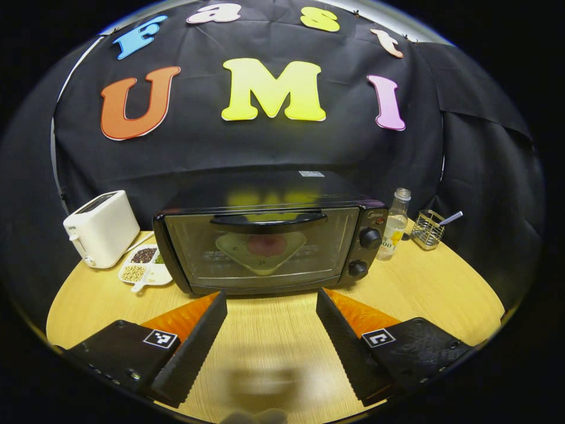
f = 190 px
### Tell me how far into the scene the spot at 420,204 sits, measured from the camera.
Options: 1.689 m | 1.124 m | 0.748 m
0.748 m

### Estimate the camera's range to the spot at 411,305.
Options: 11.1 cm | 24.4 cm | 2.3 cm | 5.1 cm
24.4 cm

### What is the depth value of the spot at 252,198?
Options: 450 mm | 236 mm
236 mm

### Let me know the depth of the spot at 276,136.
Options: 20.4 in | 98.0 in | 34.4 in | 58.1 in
20.4 in

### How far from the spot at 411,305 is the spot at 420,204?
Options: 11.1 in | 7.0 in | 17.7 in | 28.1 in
28.1 in

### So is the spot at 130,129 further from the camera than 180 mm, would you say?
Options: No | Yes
Yes

